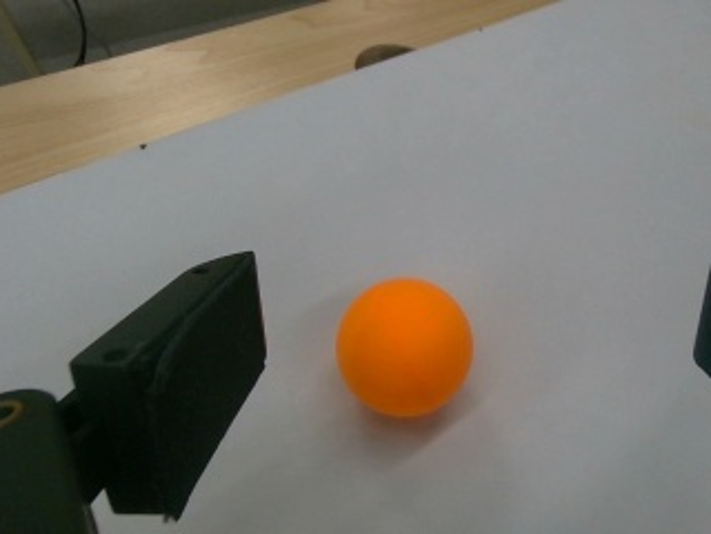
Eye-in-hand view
A grasp on the small orange plastic ball at pixel (x=403, y=345) requires a jaw opening of about 3.9 cm.
The distance between the camera and the white table sheet at pixel (x=581, y=167) comes out to 23.0 cm.
The camera is separated from the small orange plastic ball at pixel (x=403, y=345) by 13.1 cm.
